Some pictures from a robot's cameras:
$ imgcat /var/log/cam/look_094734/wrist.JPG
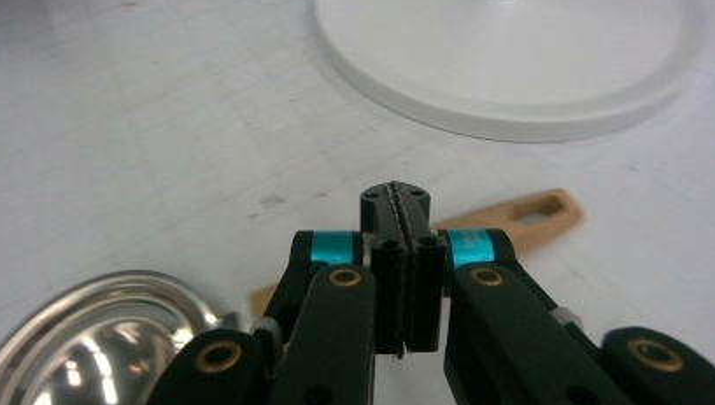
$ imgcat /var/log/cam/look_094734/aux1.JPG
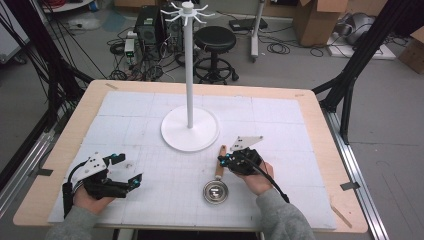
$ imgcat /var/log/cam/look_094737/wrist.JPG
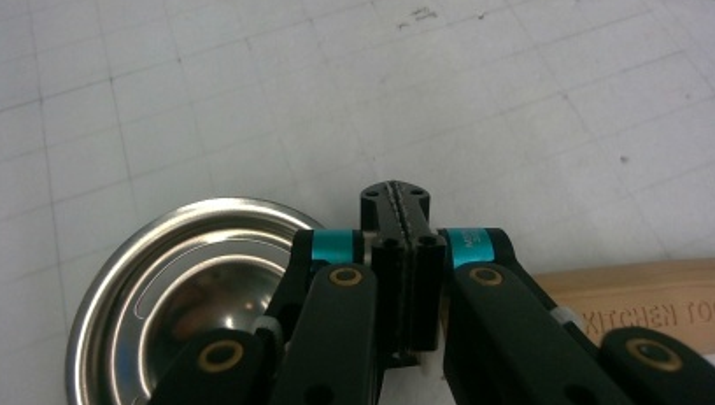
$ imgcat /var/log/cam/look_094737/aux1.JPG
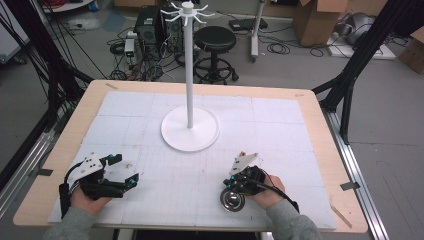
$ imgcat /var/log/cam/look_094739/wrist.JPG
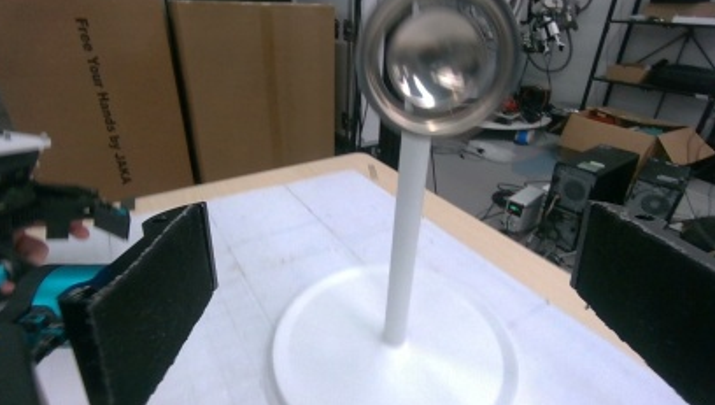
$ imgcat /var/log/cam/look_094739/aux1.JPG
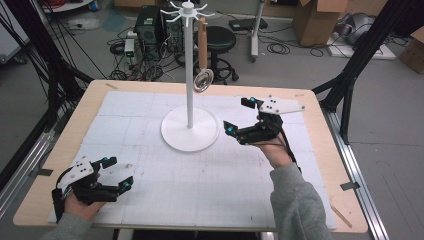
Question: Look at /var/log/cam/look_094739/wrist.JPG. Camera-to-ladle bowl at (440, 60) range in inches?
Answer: 8.1 inches

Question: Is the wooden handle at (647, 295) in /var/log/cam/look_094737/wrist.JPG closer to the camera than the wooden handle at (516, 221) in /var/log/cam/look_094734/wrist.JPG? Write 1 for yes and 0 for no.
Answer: 1

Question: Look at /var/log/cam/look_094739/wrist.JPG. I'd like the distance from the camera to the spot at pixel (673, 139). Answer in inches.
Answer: 81.5 inches

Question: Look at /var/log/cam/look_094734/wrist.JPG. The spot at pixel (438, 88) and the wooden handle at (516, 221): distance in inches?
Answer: 2.6 inches

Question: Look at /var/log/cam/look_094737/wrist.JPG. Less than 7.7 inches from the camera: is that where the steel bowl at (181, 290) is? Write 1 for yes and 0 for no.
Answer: 1

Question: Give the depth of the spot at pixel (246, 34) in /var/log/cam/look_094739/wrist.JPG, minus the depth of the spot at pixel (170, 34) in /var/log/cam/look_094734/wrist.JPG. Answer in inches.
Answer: 58.2 inches

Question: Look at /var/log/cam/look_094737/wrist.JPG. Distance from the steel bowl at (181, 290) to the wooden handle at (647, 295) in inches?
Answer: 4.4 inches

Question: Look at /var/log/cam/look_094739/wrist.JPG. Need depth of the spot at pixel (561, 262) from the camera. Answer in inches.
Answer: 60.9 inches

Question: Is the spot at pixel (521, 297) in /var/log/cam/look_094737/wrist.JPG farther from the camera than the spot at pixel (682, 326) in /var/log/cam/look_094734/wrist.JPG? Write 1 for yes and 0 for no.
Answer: 0

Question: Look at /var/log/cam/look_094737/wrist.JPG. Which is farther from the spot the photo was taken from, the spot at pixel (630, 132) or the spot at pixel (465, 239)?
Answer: The spot at pixel (630, 132)

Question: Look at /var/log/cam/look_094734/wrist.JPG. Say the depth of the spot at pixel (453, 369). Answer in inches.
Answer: 2.8 inches

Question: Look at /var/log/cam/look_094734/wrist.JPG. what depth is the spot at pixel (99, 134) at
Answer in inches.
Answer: 7.1 inches

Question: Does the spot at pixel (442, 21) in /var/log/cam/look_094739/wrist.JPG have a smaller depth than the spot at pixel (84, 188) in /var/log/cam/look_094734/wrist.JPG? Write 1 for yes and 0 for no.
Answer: 0

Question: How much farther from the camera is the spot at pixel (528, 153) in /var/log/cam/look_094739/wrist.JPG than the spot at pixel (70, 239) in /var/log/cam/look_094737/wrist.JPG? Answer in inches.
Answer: 99.0 inches

